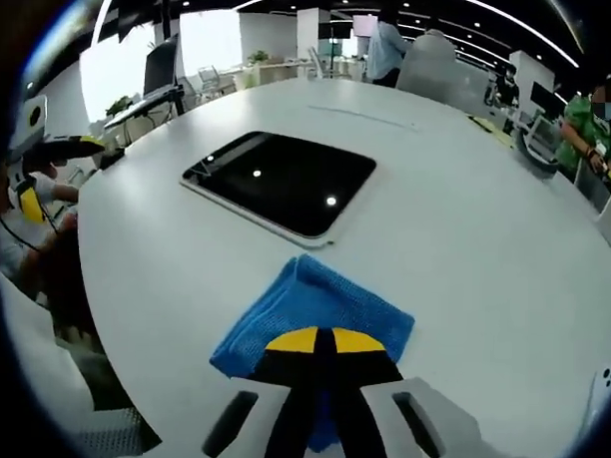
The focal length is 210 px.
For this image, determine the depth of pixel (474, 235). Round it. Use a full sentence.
Seen from the camera, pixel (474, 235) lies at a depth of 7 inches.
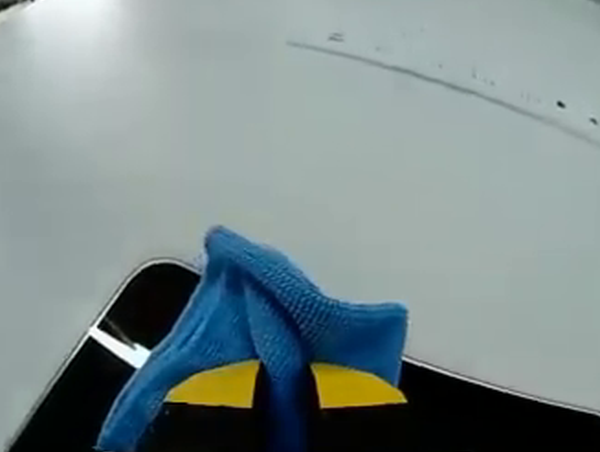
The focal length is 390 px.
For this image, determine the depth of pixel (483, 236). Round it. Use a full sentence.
Seen from the camera, pixel (483, 236) lies at a depth of 7 inches.
